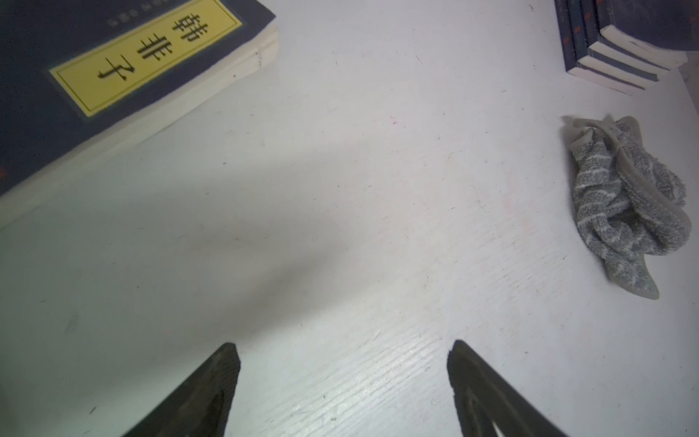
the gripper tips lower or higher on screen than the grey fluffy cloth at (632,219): lower
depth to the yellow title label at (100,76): 12 centimetres
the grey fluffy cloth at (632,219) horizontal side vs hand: right
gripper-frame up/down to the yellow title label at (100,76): up 9 centimetres
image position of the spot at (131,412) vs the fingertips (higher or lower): lower
